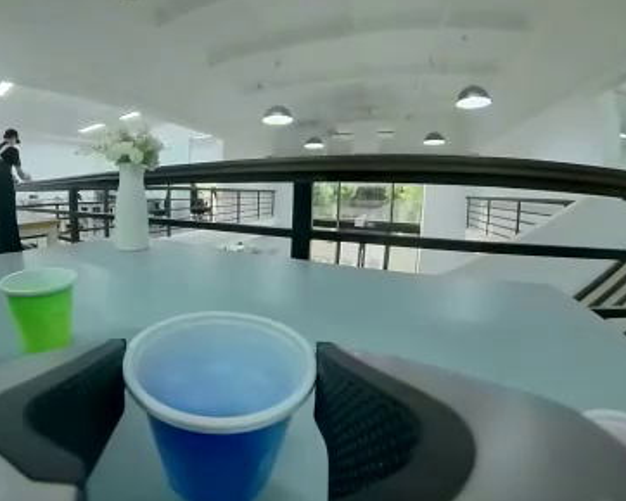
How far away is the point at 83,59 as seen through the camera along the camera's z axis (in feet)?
6.280

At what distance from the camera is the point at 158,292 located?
0.369m

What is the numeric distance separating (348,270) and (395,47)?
16.265ft

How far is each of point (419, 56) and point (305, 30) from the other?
211.6 cm

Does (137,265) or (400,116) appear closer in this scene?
(137,265)

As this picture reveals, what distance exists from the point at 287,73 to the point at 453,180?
5145 millimetres

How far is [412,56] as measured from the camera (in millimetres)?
4143

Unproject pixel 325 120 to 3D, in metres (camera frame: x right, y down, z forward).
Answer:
(0.441, -3.050, 5.968)

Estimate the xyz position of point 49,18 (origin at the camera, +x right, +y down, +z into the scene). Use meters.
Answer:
(-2.696, -2.663, 1.233)

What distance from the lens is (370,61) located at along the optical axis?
4342mm

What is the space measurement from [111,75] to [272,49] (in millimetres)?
2679

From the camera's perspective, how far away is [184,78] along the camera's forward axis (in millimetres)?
3603

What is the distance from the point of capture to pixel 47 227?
2.934 ft

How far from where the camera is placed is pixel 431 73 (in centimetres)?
459.1

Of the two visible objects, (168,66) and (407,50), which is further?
(407,50)

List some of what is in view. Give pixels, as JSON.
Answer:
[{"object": "dark railing", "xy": [493, 175]}]

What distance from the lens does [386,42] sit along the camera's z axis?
3.760 meters

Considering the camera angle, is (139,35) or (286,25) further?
(286,25)
